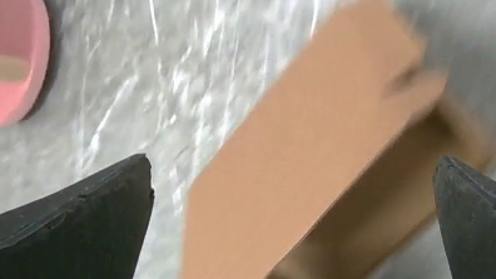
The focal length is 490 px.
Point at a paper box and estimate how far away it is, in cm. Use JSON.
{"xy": [317, 188], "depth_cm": 23.7}
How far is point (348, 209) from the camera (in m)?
0.343
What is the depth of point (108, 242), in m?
0.117
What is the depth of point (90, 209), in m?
0.108
